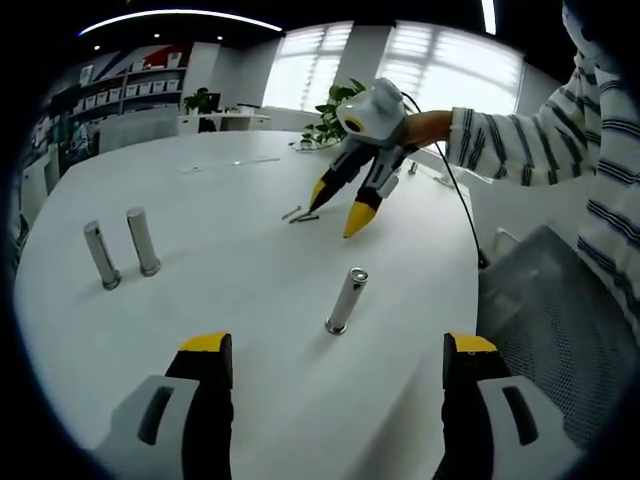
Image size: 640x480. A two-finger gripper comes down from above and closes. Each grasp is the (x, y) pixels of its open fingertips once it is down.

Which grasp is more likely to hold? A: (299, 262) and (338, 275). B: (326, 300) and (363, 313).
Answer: B

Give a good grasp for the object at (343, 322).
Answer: [[316, 295], [373, 307]]

